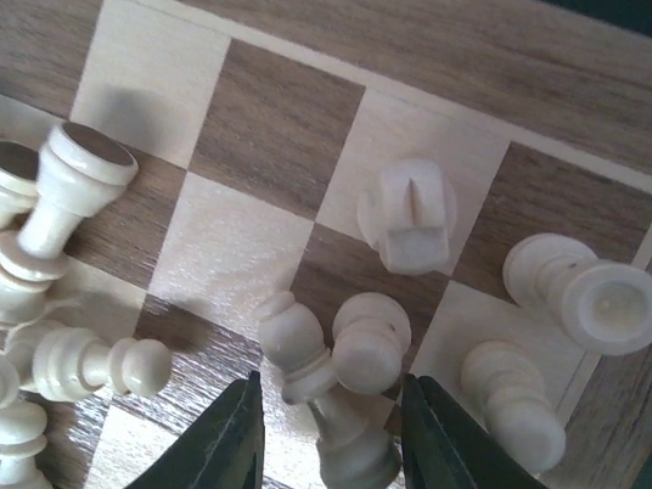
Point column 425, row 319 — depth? 10.1 cm
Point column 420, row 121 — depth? 9.6 cm
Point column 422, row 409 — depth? 7.8 cm
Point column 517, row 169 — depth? 9.4 cm
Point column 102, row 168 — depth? 9.1 cm
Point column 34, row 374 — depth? 9.8 cm
